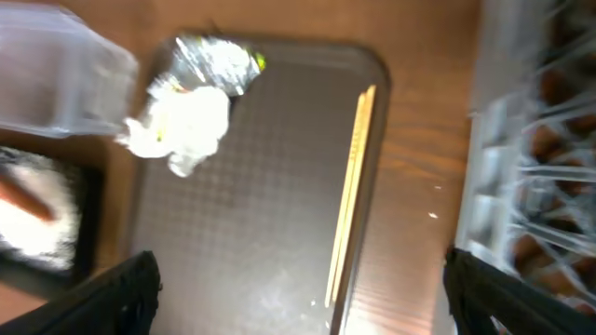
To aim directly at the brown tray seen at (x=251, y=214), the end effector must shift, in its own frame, down.
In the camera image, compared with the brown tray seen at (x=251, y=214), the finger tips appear lower.
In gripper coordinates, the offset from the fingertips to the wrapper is 9.4 centimetres left, 3.8 centimetres up and 29.0 centimetres forward.
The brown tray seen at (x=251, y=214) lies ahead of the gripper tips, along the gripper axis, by 23.2 centimetres.
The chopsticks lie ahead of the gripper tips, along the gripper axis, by 21.8 centimetres.
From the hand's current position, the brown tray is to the left.
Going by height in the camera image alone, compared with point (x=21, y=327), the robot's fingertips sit higher.
